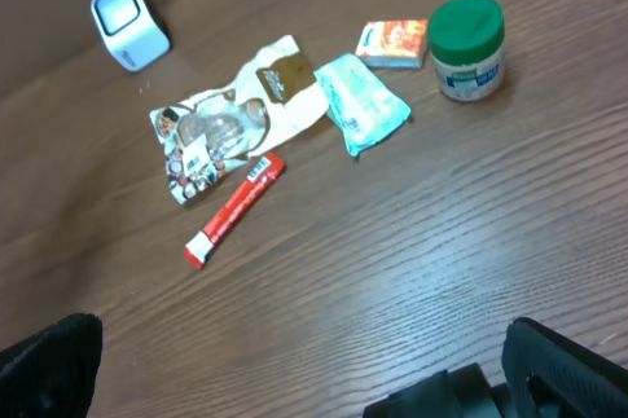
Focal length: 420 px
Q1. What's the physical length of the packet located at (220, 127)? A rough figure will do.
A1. 221 millimetres

